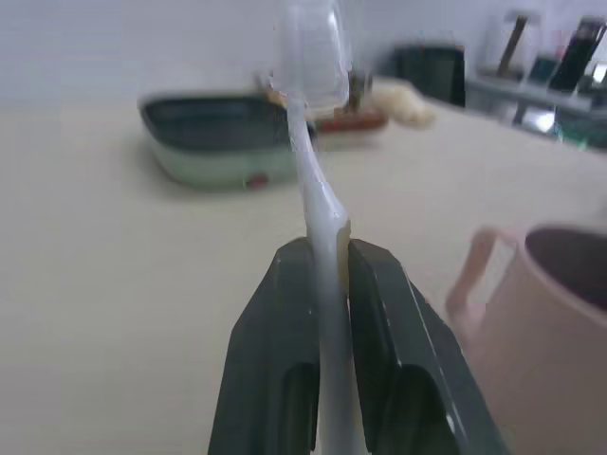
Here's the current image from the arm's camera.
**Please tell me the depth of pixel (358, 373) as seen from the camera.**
3 inches

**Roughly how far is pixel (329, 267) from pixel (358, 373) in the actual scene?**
1 inch

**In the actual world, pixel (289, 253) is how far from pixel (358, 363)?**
1 inch

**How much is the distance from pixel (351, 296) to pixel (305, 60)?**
3 inches

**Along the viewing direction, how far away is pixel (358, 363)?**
3 inches

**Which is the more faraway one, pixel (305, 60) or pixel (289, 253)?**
Pixel (305, 60)

